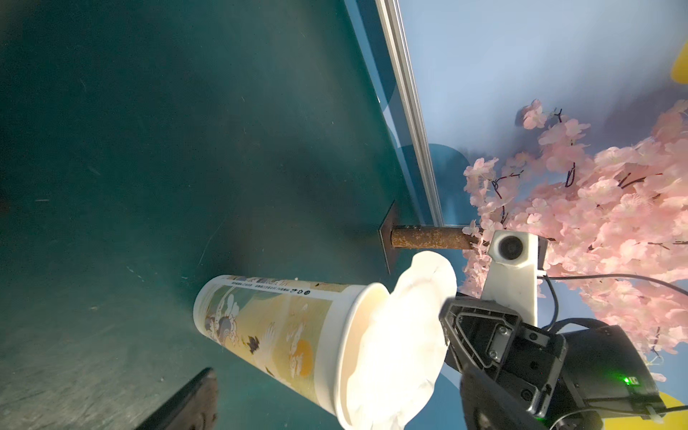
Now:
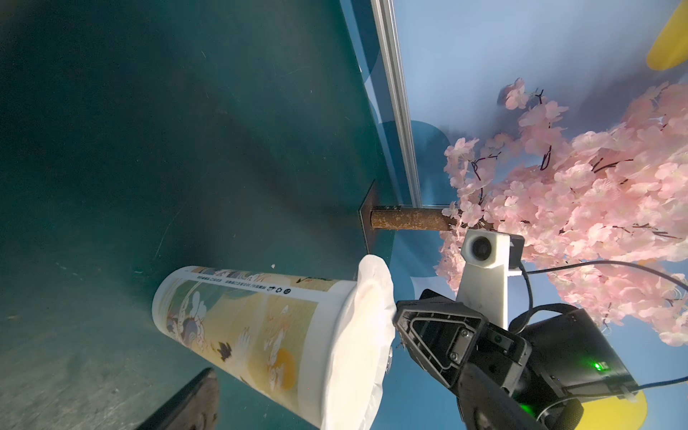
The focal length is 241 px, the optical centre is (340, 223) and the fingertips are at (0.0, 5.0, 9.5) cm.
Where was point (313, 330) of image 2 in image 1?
[327, 324]
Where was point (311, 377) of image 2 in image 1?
[324, 364]
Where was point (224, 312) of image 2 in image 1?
[254, 310]
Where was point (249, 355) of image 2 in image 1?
[274, 346]
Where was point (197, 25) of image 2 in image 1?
[237, 75]
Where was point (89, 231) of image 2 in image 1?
[151, 241]
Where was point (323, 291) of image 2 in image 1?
[337, 292]
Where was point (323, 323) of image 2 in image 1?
[336, 317]
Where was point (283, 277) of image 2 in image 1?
[304, 282]
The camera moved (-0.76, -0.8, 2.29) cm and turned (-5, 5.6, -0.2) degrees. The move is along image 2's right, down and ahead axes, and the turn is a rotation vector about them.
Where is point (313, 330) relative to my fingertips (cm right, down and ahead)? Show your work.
In image 1: (327, 324)
Lens distortion: small
Corrected for the turn = (327, 324) rotated by (5, -5.6, 0.2) degrees = (304, 301)
Parallax in y = 301 - 330 = -29 px
Pixels from centre = 301 - 223 = 78 px
Depth = (focal length * move down - pixels from centre * move ahead) / parallax = (241 * (-0.8) - 78 * 2.29) / (-29) = (-192.8 - 178.62) / (-29) = -371.42 / (-29) = 12.8 cm
Right of the camera ≈ -1.5 cm
Down from the camera ≈ 5.3 cm
Offset = (right, down, depth) - fingertips = (-1.5, 5.3, 12.8) - (0.0, 5.0, 9.5) = (-1.5, 0.3, 3.3) cm
If I closed now, would that point be between the fingertips? no
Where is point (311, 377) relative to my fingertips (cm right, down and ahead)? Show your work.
In image 1: (324, 364)
Lens distortion: small
Corrected for the turn = (324, 364) rotated by (5, -5.6, 0.2) degrees = (301, 338)
Parallax in y = 338 - 377 = -39 px
Pixels from centre = 338 - 223 = 115 px
Depth = (focal length * move down - pixels from centre * move ahead) / parallax = (241 * (-0.8) - 115 * 2.29) / (-39) = (-192.8 - 263.35) / (-39) = -456.15 / (-39) = 11.7 cm
Right of the camera ≈ -1.4 cm
Down from the camera ≈ 7.0 cm
Offset = (right, down, depth) - fingertips = (-1.4, 7.0, 11.7) - (0.0, 5.0, 9.5) = (-1.4, 2.0, 2.2) cm
If I closed now, would that point be between the fingertips? no
